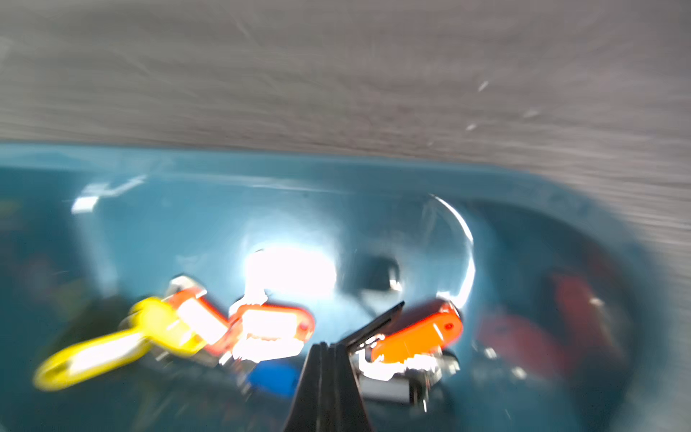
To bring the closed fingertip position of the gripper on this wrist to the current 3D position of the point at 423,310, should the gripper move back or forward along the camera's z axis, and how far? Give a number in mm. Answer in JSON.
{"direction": "forward", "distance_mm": 31}

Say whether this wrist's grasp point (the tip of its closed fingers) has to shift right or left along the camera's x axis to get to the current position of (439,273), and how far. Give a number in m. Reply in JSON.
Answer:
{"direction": "right", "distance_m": 0.051}

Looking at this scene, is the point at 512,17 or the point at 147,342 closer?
the point at 512,17

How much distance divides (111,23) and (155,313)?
14.0cm

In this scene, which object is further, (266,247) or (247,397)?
(247,397)

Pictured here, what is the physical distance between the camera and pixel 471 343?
0.126 metres

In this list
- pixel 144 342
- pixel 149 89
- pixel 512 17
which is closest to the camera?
pixel 512 17

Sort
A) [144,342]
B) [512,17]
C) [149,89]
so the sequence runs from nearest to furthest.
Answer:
[512,17] → [149,89] → [144,342]

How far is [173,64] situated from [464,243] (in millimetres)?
155

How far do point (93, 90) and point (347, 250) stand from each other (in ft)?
0.492

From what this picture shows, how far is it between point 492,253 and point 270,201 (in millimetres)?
108

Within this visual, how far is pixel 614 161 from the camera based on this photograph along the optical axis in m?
0.095

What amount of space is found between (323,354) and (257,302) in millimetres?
67

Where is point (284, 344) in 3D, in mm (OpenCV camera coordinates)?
(-31, 71, 145)

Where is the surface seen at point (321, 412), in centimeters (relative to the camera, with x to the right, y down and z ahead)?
(-0.4, 4.8, 6.4)

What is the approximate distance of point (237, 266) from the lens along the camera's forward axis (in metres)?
0.138

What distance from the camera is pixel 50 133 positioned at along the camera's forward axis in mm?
135

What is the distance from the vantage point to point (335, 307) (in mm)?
136

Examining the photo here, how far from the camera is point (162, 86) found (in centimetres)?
11.6

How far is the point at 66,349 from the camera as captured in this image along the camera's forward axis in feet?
0.428

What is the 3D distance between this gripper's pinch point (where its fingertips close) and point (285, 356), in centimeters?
7.0

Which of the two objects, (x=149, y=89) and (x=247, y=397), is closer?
(x=149, y=89)

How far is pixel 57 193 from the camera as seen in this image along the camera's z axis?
12.2 centimetres

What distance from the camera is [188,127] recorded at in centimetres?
12.1

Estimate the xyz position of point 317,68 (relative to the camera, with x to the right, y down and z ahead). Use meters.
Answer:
(-0.008, -0.058, 0.102)

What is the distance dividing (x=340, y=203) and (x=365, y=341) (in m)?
0.072

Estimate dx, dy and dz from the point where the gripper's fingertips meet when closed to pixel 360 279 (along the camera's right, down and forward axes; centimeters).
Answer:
(1.3, -2.0, 3.3)
